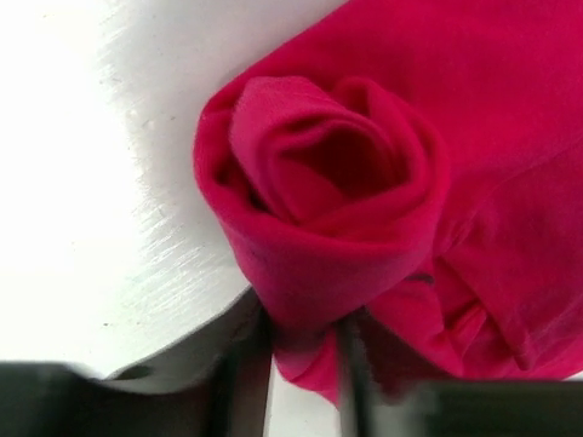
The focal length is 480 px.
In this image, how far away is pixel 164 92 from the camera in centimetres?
11.9

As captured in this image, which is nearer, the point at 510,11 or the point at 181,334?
the point at 510,11

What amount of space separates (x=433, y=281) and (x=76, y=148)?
12.0cm

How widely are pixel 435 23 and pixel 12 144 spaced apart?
4.21 inches

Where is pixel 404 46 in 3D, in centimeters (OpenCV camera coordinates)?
(2.8, -4.2, 11.6)

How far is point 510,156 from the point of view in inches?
5.39

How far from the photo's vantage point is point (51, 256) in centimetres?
14.0

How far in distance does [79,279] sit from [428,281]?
11.3 centimetres

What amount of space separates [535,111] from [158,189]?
0.109 m

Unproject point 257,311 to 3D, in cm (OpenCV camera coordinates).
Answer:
(-0.8, 2.2, 11.3)

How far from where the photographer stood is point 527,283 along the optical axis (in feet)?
0.598

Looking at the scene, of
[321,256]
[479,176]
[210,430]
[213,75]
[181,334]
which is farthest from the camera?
[181,334]

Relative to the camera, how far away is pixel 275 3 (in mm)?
112

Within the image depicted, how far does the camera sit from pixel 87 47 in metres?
0.110

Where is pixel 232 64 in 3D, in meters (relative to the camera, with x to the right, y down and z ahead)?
(-0.014, -0.038, 0.119)

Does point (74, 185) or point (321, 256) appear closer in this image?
point (321, 256)

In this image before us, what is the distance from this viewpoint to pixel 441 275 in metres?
0.171

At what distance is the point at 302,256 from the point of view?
99 millimetres

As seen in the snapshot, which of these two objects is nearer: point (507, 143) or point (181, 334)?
point (507, 143)

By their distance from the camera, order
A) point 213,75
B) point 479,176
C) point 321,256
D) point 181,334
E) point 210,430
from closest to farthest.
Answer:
point 210,430, point 321,256, point 213,75, point 479,176, point 181,334

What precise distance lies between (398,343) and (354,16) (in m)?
0.075

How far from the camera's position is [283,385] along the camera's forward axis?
8.07 inches

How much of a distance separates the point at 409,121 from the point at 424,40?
21 millimetres
